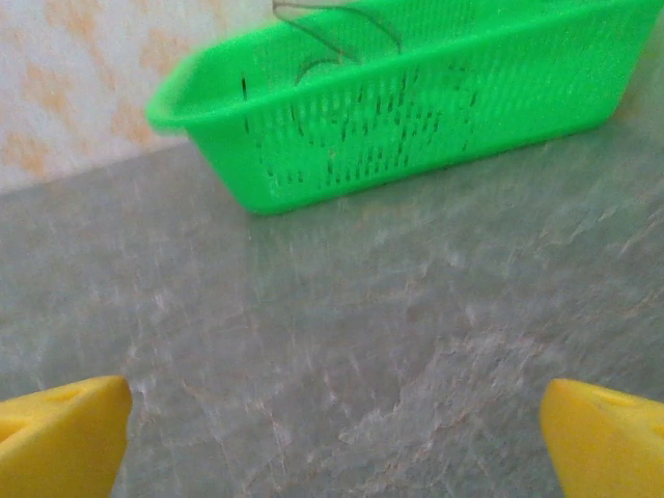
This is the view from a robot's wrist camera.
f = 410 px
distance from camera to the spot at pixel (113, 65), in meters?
Approximately 0.454m

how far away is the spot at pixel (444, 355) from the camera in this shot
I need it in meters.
Approximately 0.187m

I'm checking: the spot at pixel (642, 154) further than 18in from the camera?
No

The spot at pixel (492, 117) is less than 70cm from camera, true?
Yes

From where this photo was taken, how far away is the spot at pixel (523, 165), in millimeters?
Approximately 292mm

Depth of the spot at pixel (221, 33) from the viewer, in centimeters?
Approximately 44.8cm

